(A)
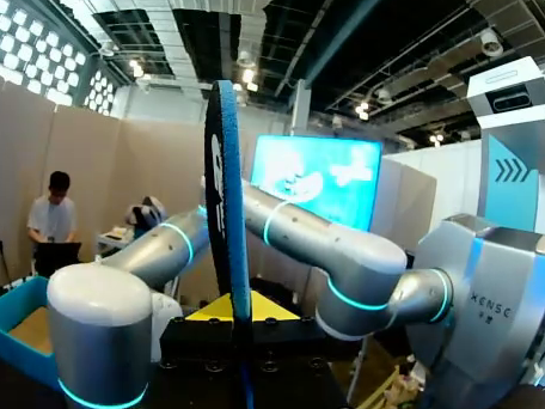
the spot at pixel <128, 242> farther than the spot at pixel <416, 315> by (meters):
1.50
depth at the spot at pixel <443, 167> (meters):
2.76
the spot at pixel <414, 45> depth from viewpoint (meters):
3.80
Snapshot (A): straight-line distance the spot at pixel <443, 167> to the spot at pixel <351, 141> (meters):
2.02
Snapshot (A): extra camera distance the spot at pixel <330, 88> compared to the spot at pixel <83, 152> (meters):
4.27
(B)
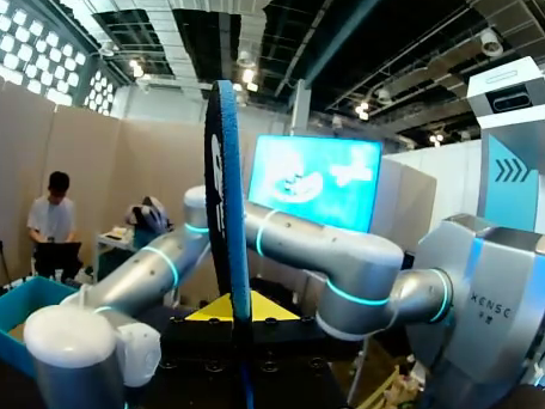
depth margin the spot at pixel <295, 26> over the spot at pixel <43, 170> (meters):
2.87
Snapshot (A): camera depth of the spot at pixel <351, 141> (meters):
1.70
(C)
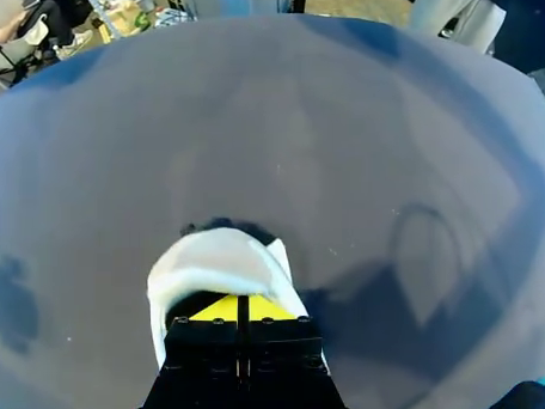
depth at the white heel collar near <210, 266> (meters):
0.09
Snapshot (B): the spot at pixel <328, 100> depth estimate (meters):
6.46
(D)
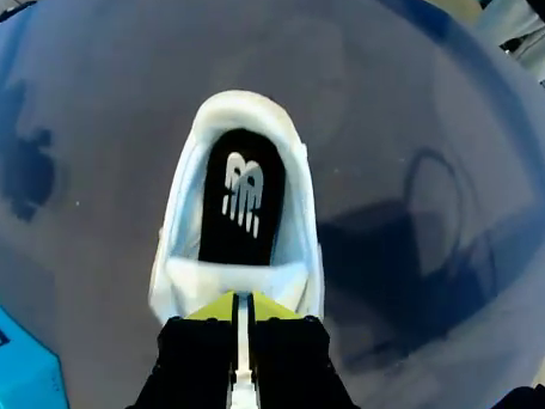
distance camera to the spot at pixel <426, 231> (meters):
0.23
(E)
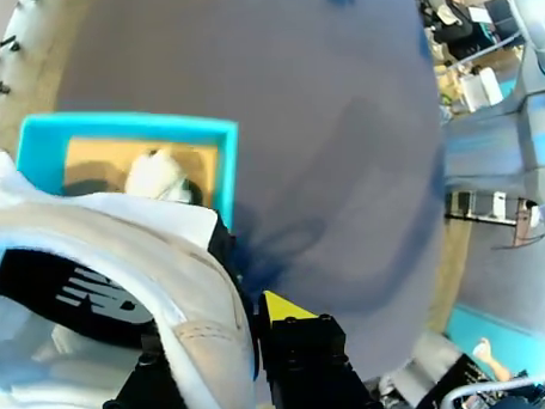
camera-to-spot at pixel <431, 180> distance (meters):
0.61
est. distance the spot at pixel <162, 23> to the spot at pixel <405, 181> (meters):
0.65
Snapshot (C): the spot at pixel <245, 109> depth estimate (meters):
0.24
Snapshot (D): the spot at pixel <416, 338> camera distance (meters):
0.22
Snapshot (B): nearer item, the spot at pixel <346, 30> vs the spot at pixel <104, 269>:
spot at pixel <104, 269>
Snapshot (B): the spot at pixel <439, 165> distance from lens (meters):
2.85
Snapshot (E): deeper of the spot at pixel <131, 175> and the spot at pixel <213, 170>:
spot at pixel <213, 170>
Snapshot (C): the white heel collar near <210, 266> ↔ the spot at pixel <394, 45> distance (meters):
0.36
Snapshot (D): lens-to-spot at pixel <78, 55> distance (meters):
0.23
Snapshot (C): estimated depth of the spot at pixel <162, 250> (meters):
0.20
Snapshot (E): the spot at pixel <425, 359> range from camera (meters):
0.97
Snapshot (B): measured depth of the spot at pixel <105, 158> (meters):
2.29
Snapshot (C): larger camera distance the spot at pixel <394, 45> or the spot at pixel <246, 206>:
spot at pixel <394, 45>
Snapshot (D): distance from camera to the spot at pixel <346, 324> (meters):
0.23
